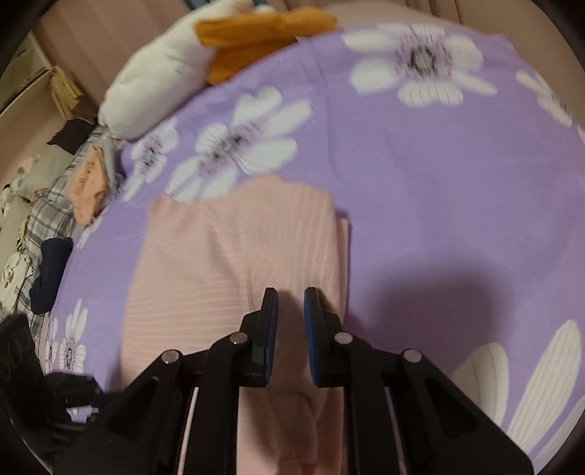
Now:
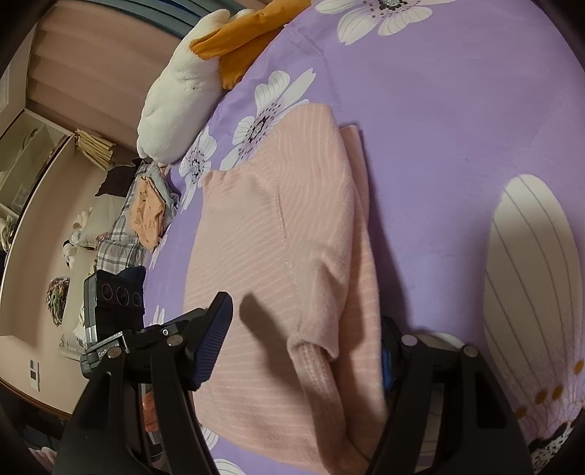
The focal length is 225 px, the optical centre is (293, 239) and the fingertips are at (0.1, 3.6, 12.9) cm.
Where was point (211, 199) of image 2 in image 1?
[159, 234]
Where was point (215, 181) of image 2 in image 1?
[166, 212]
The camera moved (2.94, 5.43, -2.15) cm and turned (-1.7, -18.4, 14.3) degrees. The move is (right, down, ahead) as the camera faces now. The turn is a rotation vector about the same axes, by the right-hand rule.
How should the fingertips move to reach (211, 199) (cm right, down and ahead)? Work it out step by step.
Match in image 1: (159, 234)
Lens distortion: too large to triangulate
Estimated depth ≈ 22.2 cm
Right of the camera ≈ -8.6 cm
Down from the camera ≈ -4.2 cm
Offset = (right, down, depth) − fingertips = (-8.6, -4.2, 22.2) − (0.1, 3.6, 12.9) = (-8.7, -7.8, 9.3) cm
Between the fingers? no
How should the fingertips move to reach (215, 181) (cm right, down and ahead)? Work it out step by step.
Match in image 1: (166, 212)
Lens distortion: too large to triangulate
Estimated depth ≈ 23.0 cm
Right of the camera ≈ -8.6 cm
Down from the camera ≈ -6.4 cm
Offset = (right, down, depth) − fingertips = (-8.6, -6.4, 23.0) − (0.1, 3.6, 12.9) = (-8.7, -10.0, 10.1) cm
Between the fingers? no
